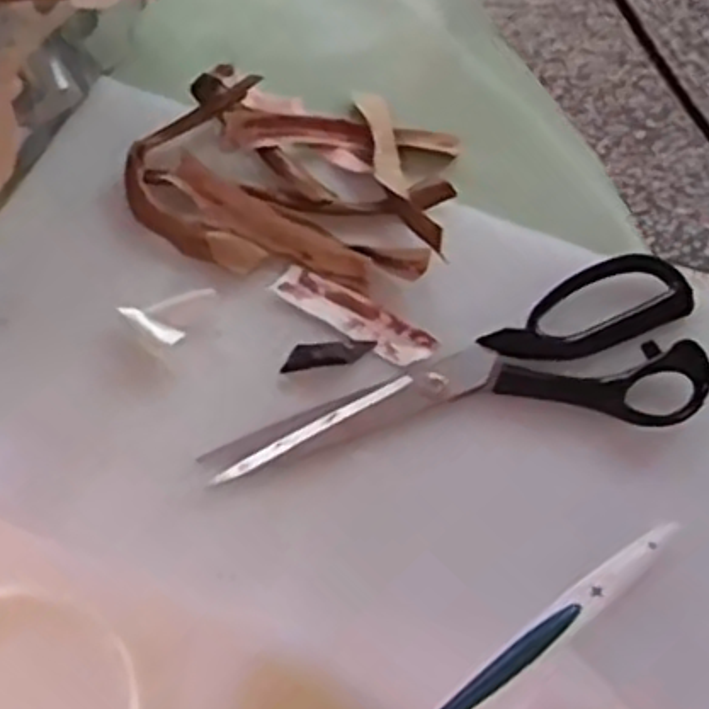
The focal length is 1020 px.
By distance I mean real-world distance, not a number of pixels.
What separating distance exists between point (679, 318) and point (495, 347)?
84 mm

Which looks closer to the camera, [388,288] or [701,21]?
[388,288]

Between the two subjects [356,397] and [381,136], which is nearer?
[356,397]

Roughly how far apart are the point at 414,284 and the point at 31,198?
183 mm

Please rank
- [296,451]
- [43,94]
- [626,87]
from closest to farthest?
[296,451], [43,94], [626,87]

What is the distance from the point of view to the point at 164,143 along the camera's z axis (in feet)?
1.580

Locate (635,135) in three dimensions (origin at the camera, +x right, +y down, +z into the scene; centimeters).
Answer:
(38.5, -30.1, 139.0)

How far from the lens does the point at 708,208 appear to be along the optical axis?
1.347 meters

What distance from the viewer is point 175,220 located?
467 millimetres

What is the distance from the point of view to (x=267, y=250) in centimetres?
46.1

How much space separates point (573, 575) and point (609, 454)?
5.3 centimetres

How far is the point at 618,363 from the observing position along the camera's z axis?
0.438m

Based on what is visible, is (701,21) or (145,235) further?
(701,21)

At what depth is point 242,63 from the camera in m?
0.528

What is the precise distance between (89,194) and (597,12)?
1.181m

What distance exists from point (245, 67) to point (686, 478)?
0.976 ft

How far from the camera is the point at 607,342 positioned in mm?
444

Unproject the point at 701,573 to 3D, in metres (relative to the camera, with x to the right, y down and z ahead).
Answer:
(0.144, 0.091, 0.416)

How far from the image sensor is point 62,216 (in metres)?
0.472

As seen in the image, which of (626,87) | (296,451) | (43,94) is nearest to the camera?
(296,451)

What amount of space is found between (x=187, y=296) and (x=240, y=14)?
0.568 feet

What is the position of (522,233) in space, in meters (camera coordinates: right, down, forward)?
(0.078, -0.056, 0.471)

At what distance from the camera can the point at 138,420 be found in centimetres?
42.5
